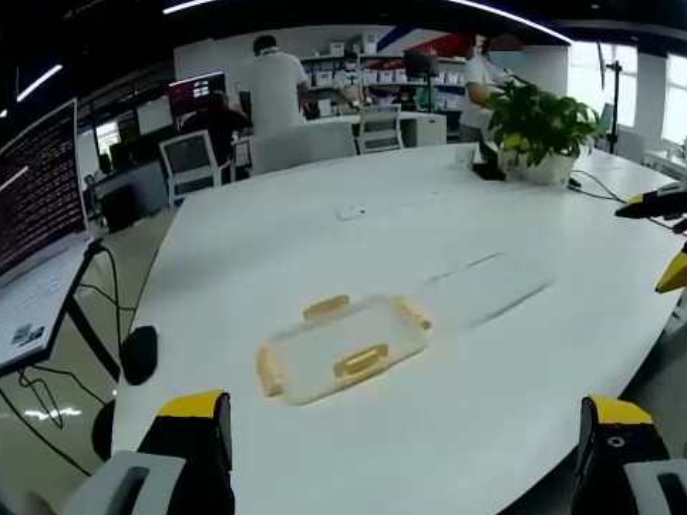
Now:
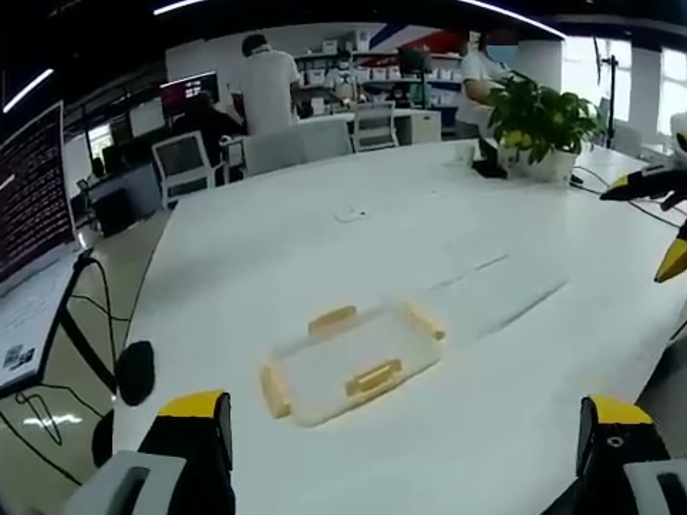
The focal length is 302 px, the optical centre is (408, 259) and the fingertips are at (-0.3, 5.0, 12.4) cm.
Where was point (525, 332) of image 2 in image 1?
[513, 324]
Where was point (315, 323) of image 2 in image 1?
[309, 310]
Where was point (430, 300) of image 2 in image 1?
[420, 293]
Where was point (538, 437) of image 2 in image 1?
[521, 422]
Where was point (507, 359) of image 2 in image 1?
[492, 349]
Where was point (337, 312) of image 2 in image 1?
[331, 300]
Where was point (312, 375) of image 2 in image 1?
[303, 357]
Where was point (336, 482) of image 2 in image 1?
[321, 458]
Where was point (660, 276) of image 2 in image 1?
[661, 287]
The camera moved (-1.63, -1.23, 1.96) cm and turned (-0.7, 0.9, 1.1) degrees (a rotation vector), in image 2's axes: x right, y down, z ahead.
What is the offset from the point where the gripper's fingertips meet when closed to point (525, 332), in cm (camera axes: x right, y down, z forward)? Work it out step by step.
Same point in image 1: (513, 324)
Lens distortion: too large to triangulate
Depth by eye ≈ 33.6 cm
Right of the camera ≈ 14.1 cm
Down from the camera ≈ 8.7 cm
Offset = (right, down, depth) − fingertips = (14.1, 8.7, 33.6) − (-0.3, 5.0, 12.4) = (14.4, 3.7, 21.2) cm
Between the fingers? no
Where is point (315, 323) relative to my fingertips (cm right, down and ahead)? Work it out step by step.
Same point in image 1: (309, 310)
Lens distortion: small
Corrected for the turn = (309, 310) rotated by (0.7, -0.9, -1.1) degrees = (305, 308)
Disparity in y = 308 − 323 = -15 px
Pixels from centre = 308 − 259 = 49 px
Depth = (focal length × move down − pixels from centre × move ahead) / disparity = (302 × (-1.23) − 49 × 1.96) / (-15) = (-371.46 − 96.04) / (-15) = -467.5 / (-15) = 31.2 cm
Right of the camera ≈ -10.1 cm
Down from the camera ≈ 6.9 cm
Offset = (right, down, depth) − fingertips = (-10.1, 6.9, 31.2) − (-0.3, 5.0, 12.4) = (-9.8, 1.9, 18.8) cm
Between the fingers? no
